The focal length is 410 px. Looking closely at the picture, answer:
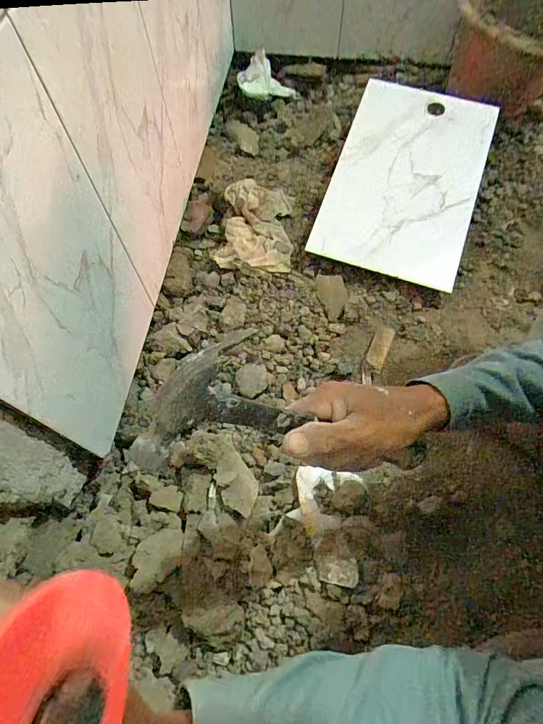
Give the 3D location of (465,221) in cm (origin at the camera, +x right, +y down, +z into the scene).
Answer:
(37.2, -27.0, 79.1)

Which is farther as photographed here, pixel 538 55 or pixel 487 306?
pixel 538 55

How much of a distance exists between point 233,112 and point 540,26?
25.64 inches

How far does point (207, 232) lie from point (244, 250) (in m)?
0.122

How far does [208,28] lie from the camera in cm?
79.3

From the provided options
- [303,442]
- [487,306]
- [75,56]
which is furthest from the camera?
[487,306]

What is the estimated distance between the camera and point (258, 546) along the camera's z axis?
1.753 feet

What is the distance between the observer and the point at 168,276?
0.705m

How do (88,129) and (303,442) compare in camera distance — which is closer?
(303,442)

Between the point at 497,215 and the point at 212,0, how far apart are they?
0.641m

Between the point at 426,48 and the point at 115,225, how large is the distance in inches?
32.94

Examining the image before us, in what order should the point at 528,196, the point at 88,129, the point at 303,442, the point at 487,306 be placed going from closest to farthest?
the point at 303,442
the point at 88,129
the point at 487,306
the point at 528,196

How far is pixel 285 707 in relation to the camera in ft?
0.723

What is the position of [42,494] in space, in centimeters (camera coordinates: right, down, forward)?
(-24.9, 14.5, 44.9)

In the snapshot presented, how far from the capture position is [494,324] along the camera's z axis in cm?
69.0

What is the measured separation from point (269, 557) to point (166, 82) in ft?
2.267

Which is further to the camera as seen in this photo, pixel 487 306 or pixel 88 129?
pixel 487 306

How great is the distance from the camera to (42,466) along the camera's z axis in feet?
1.451

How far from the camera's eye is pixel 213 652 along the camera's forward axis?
513 mm

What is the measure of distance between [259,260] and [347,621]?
54.2 cm

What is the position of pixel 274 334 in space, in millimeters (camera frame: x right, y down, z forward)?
(5, -44, 668)

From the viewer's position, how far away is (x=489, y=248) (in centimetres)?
75.1

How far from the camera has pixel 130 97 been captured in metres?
0.512
